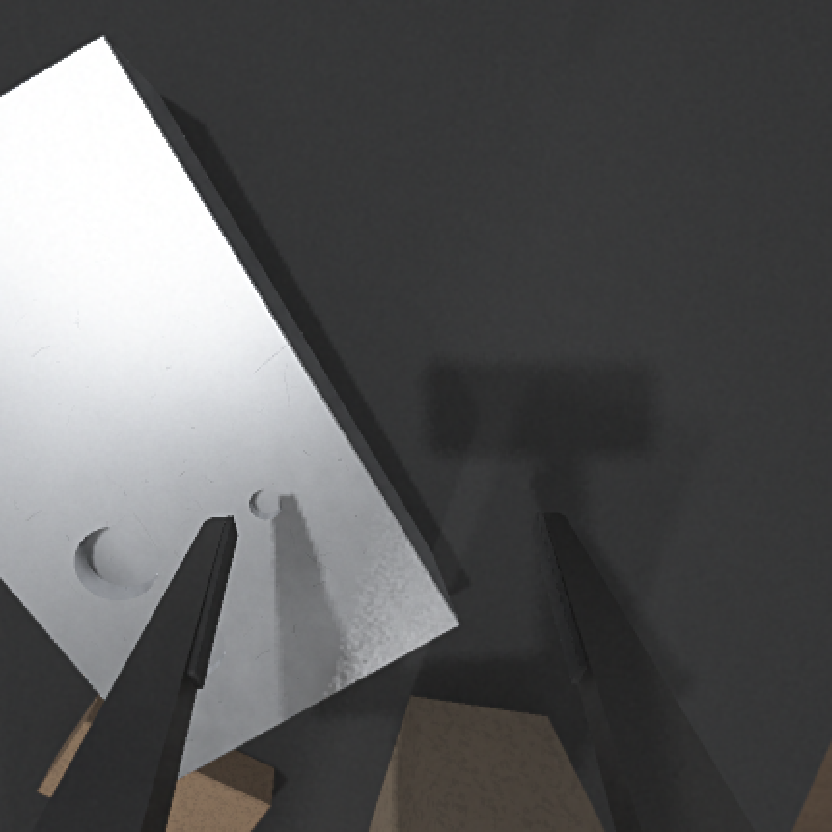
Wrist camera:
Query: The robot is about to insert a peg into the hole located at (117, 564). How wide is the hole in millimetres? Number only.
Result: 22
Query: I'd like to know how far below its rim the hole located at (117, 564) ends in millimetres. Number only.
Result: 7
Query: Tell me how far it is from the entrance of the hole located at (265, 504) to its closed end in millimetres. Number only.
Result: 4
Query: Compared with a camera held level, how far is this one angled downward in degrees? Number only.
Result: 72
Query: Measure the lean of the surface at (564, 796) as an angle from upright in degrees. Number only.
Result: 0
